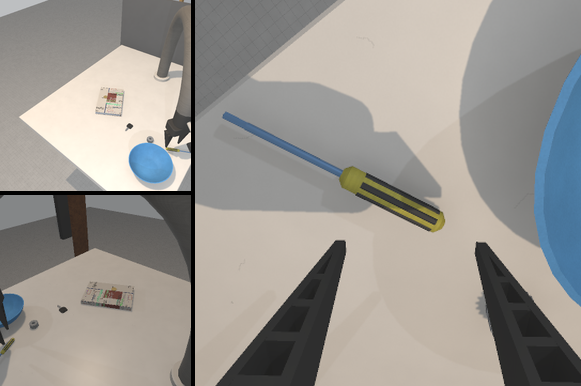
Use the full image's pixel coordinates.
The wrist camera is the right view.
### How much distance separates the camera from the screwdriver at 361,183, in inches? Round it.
6 inches

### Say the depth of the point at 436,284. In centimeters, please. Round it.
19 centimeters

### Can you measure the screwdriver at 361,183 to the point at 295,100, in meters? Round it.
0.05 meters

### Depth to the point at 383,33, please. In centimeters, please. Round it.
13 centimeters

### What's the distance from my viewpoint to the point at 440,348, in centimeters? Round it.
21 centimeters

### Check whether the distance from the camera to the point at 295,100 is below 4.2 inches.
no

